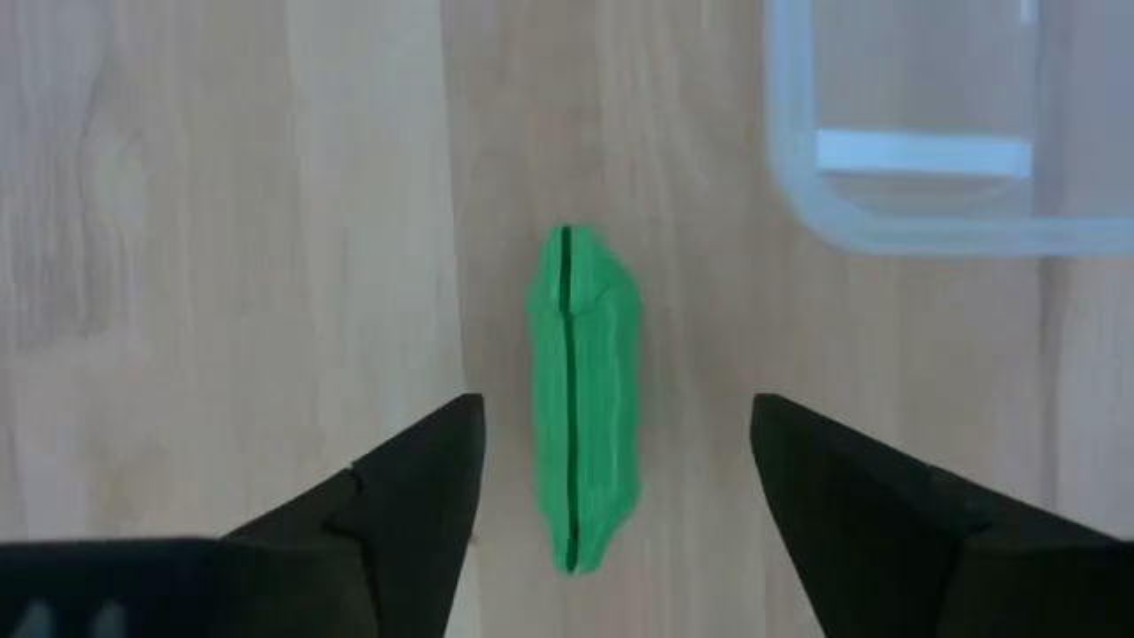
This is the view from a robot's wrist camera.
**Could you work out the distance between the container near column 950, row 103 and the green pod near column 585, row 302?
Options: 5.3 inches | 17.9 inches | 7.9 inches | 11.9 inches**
5.3 inches

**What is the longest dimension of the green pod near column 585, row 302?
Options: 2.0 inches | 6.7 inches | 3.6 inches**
3.6 inches

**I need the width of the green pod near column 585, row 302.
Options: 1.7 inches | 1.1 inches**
1.1 inches

